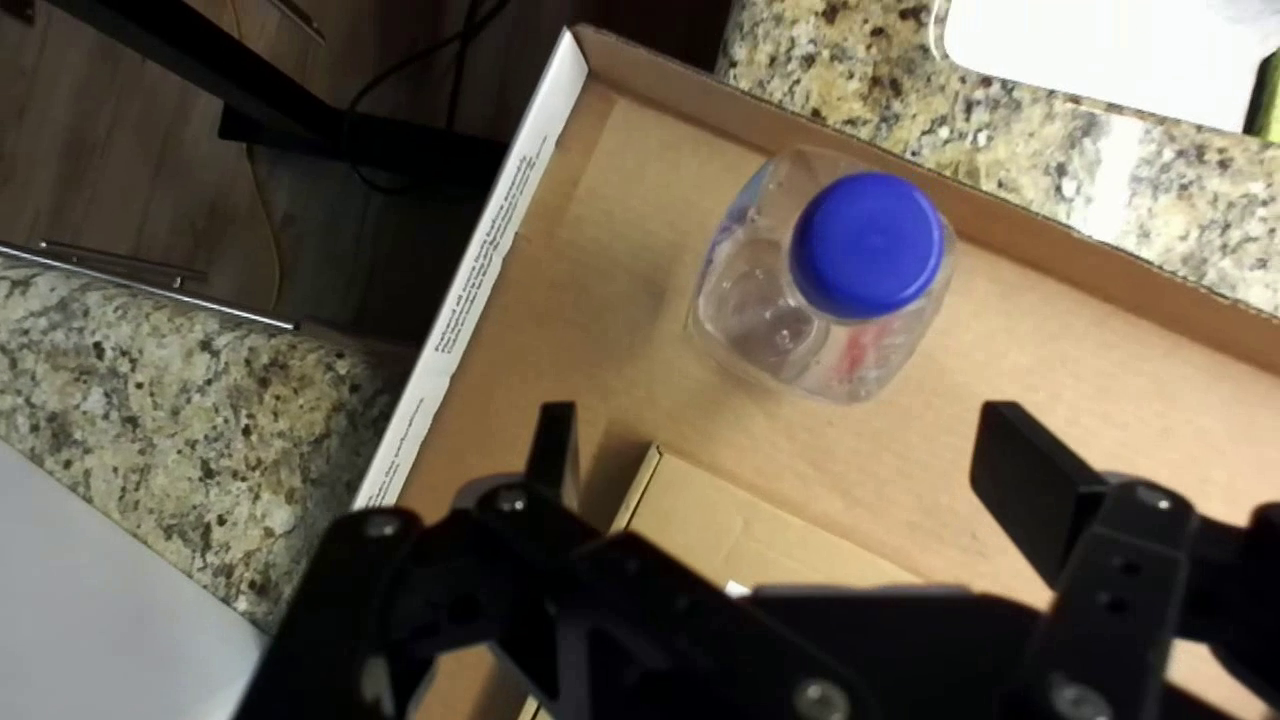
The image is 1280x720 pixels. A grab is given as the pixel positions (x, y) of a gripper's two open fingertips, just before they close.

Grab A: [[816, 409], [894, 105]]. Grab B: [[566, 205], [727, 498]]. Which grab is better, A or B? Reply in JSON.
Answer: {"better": "A", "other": "misses"}

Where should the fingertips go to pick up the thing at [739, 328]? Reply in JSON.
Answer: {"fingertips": [[678, 305], [983, 186]]}

